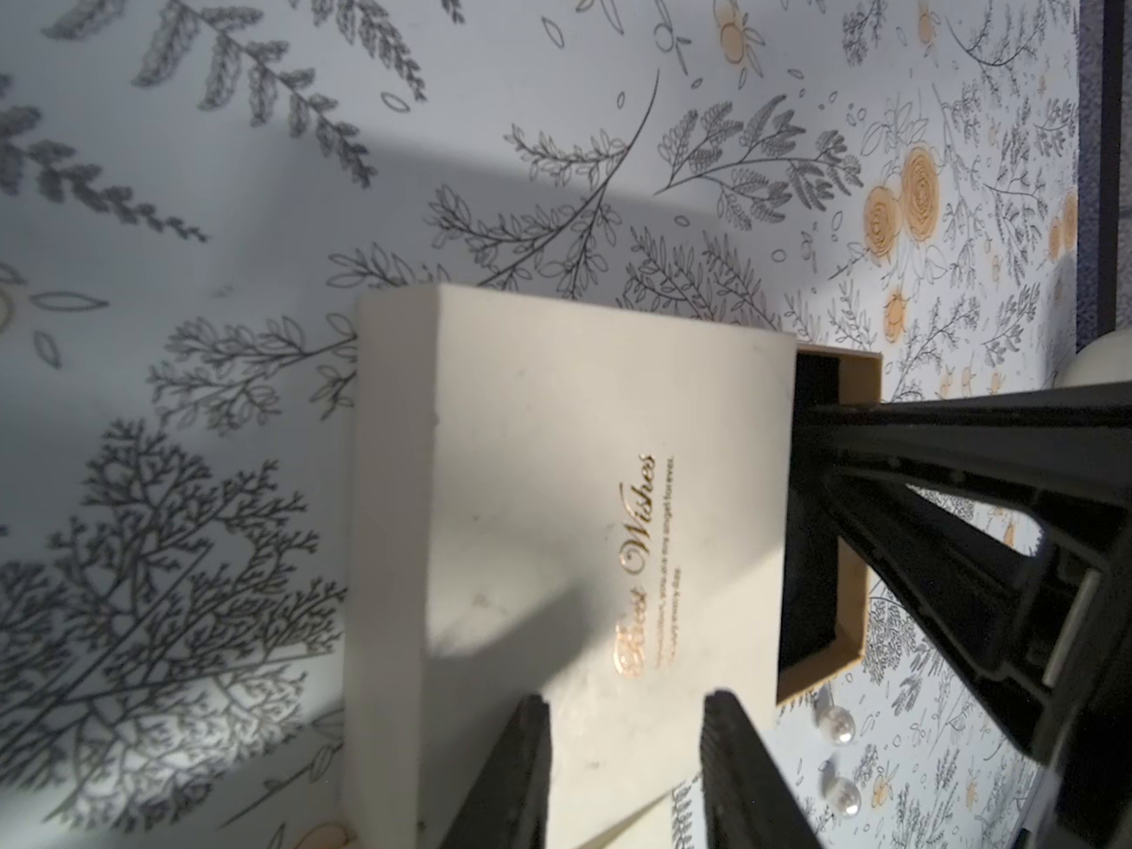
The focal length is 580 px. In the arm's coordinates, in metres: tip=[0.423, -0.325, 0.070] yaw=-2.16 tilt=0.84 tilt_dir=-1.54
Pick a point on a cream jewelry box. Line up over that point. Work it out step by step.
Cream jewelry box: pixel (561, 557)
Spot straight below the gripper: (579, 694)
Gap right in the image: about -0.004 m
Gap up in the image: about 0.024 m
Image right, in the arm's axes = (cos(yaw), sin(yaw)) = (cos(-2.16), sin(-2.16)) = (-0.556, -0.831)
Image up, in the arm's axes = (-sin(yaw), cos(yaw)) = (0.831, -0.556)
Move = gap right * image right + gap up * image up = -0.004 * (-0.556, -0.831) + 0.024 * (0.831, -0.556) = (0.022, -0.010) m
Target = tip + move = (0.423, -0.325) + (0.022, -0.010) = (0.445, -0.335) m
Distance to move = sqrt(0.022^2 + (-0.010)^2) = 0.024 m
Lined up already (within 0.02 m)? 0.024 >= 0.02, so no
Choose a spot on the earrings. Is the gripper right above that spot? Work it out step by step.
Earrings: pixel (842, 725)
Spot straight below the gripper: (579, 694)
Gap right in the image: about 0.152 m
Gap up in the image: about -0.075 m
Image right, in the arm's axes = (cos(yaw), sin(yaw)) = (cos(-2.16), sin(-2.16)) = (-0.556, -0.831)
Image up, in the arm's axes = (-sin(yaw), cos(yaw)) = (0.831, -0.556)
Move = gap right * image right + gap up * image up = 0.152 * (-0.556, -0.831) + (-0.075) * (0.831, -0.556) = (-0.147, -0.085) m
Target = tip + move = (0.423, -0.325) + (-0.147, -0.085) = (0.276, -0.410) m
Distance to move = sqrt((-0.147)^2 + (-0.085)^2) = 0.170 m
Lined up (within 0.02 m)? 0.170 >= 0.02, so no
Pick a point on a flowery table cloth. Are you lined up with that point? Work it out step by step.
Flowery table cloth: pixel (94, 142)
Spot straight below the gripper: (579, 694)
Gap right in the image: about -0.061 m
Gap up in the image: about 0.084 m
Image right, in the arm's axes = (cos(yaw), sin(yaw)) = (cos(-2.16), sin(-2.16)) = (-0.556, -0.831)
Image up, in the arm's axes = (-sin(yaw), cos(yaw)) = (0.831, -0.556)
Move = gap right * image right + gap up * image up = -0.061 * (-0.556, -0.831) + 0.084 * (0.831, -0.556) = (0.104, 0.004) m
Target = tip + move = (0.423, -0.325) + (0.104, 0.004) = (0.527, -0.321) m
Distance to move = sqrt(0.104^2 + 0.004^2) = 0.104 m
Lined up (within 0.02 m)? 0.104 >= 0.02, so no
